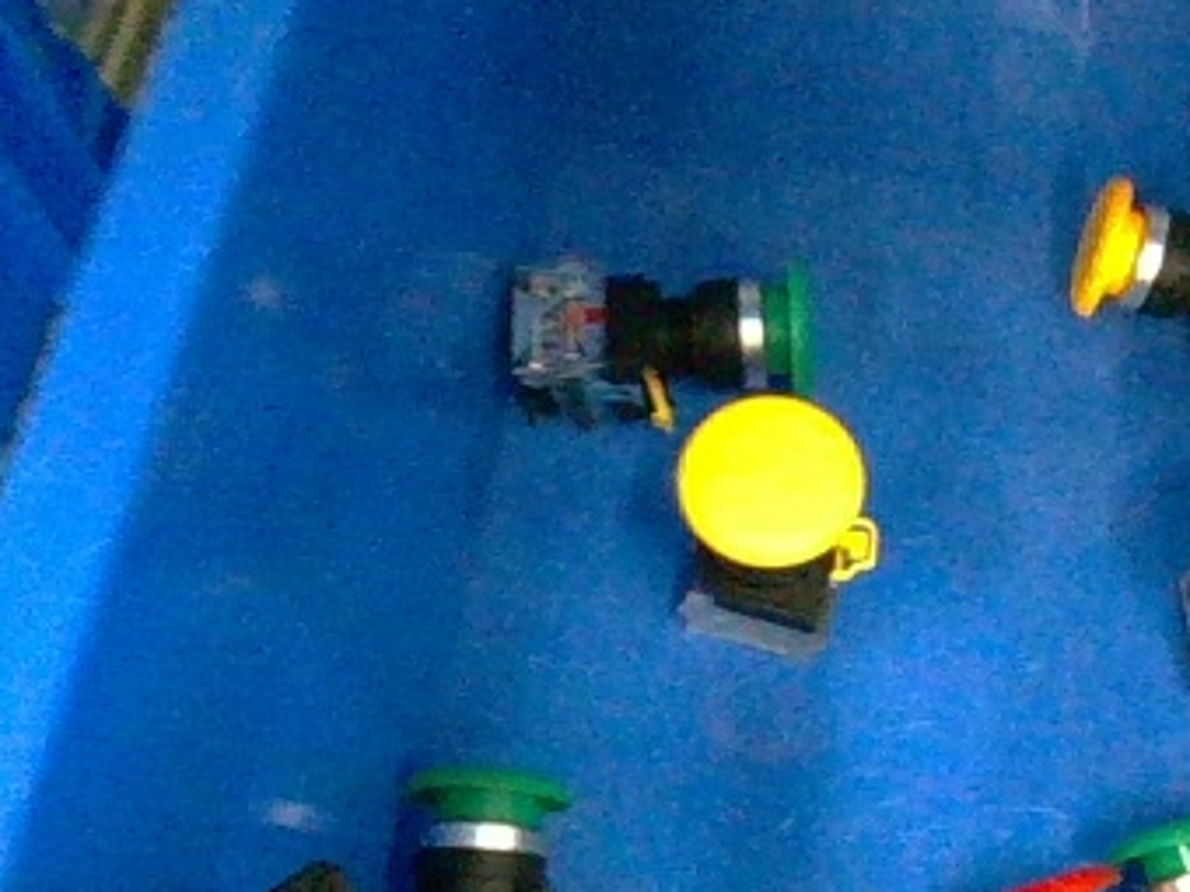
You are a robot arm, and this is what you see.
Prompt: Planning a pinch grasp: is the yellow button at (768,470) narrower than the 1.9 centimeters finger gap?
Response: no

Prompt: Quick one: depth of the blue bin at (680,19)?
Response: ~40.9 centimeters

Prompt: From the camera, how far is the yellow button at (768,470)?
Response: ~28.8 centimeters

